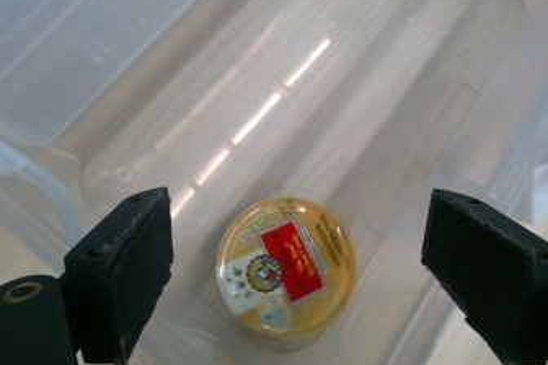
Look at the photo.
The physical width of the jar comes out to 69 mm.
